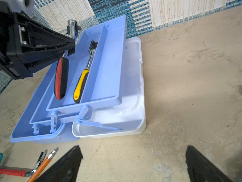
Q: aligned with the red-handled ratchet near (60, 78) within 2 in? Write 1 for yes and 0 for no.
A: 0
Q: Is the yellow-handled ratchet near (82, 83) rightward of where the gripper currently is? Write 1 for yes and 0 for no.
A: 0
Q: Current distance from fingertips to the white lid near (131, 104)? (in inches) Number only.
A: 7.0
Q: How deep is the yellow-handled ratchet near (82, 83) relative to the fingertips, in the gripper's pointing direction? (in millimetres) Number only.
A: 111
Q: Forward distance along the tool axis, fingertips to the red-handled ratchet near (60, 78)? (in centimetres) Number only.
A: 10.4
